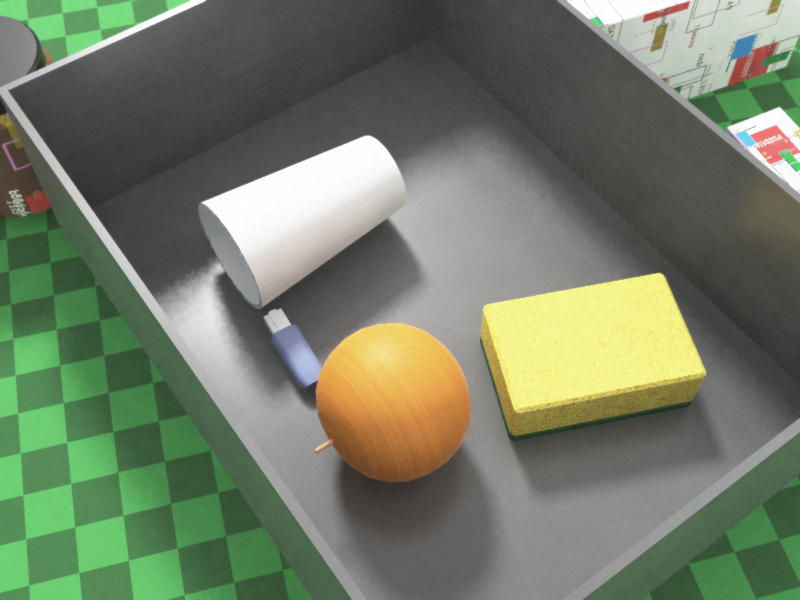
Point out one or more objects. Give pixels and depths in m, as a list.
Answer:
- sponge [589,356]: 0.558 m

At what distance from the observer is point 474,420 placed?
0.58 meters

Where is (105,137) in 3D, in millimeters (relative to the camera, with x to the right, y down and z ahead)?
(-181, -100, 627)

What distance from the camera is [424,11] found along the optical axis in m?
0.73

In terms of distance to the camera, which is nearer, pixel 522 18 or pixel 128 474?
pixel 128 474

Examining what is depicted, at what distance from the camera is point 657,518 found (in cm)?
54.5

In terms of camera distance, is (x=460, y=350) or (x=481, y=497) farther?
(x=460, y=350)

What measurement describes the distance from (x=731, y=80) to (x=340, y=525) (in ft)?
1.38

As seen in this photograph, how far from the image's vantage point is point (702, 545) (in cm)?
52.0

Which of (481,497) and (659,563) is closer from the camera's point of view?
(659,563)

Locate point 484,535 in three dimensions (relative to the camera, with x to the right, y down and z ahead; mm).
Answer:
(45, 125, 541)

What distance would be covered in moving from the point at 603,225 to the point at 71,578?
0.38 metres

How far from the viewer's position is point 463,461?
564 mm

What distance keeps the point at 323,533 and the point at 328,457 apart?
0.04 metres

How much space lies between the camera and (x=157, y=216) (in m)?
0.66

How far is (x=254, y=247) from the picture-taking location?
0.57 meters

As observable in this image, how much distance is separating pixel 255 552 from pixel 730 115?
0.44m

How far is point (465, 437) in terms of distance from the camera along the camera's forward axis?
0.57 m
